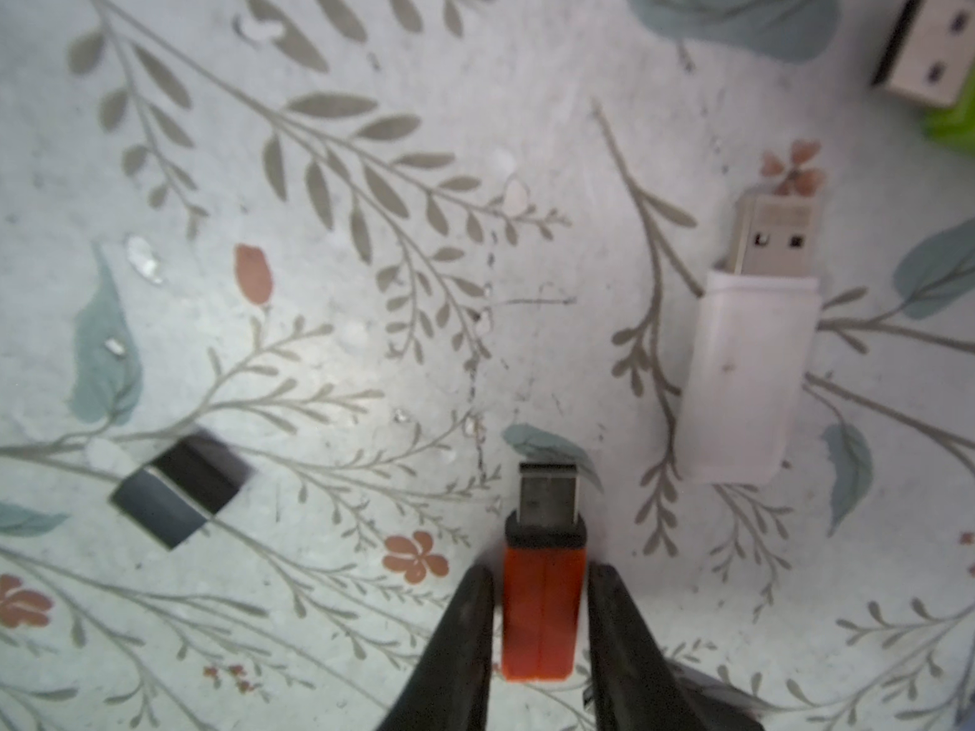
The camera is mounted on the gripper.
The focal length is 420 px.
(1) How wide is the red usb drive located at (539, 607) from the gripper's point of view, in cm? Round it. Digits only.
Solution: 2
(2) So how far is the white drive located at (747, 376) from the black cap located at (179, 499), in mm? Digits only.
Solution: 106
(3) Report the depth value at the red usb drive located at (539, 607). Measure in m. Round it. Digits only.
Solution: 0.09
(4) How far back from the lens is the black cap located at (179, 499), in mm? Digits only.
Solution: 78
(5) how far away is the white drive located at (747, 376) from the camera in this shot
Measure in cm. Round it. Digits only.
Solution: 7
